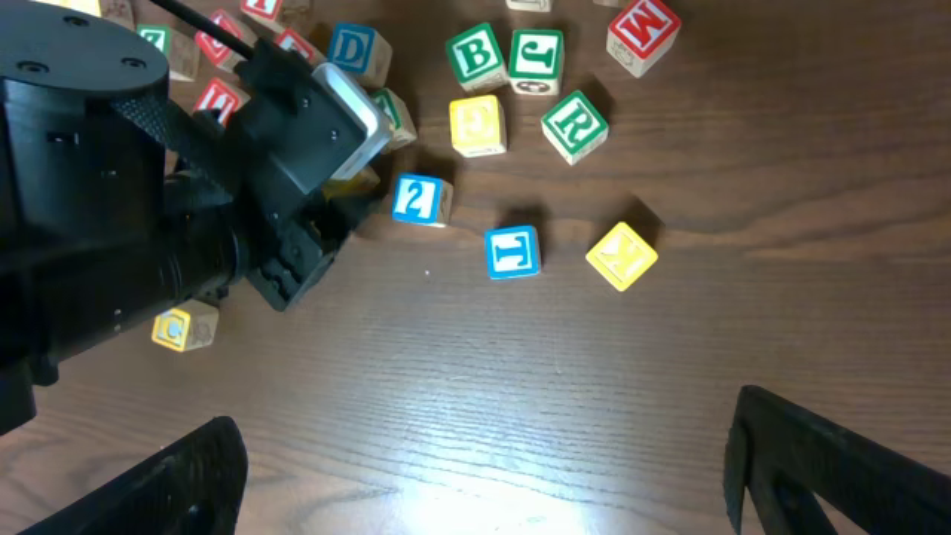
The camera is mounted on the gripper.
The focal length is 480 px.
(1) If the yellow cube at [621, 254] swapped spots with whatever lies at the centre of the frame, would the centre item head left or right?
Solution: right
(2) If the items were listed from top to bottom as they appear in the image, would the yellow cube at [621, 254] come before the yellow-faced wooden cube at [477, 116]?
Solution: no
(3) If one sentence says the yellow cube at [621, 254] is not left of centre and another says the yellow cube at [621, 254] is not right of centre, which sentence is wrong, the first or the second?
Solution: the second
